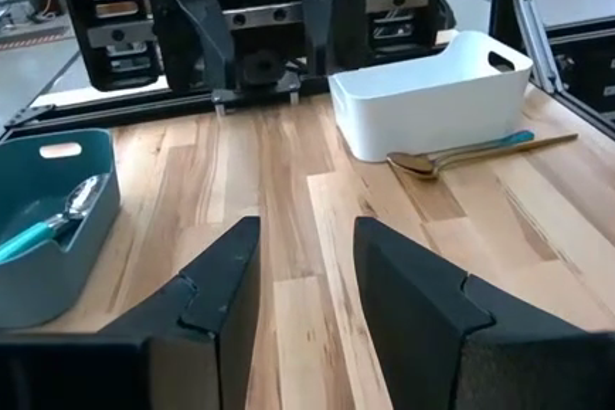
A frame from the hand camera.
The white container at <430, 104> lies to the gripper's right.
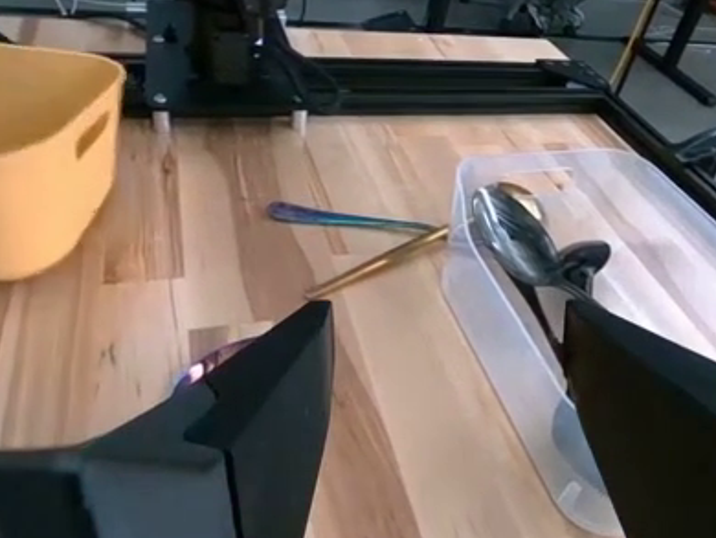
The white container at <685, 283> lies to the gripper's right.
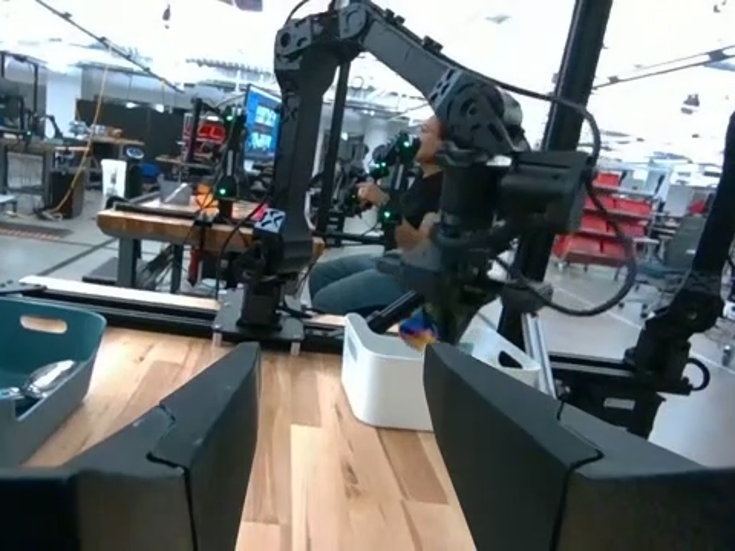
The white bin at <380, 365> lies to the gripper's right.
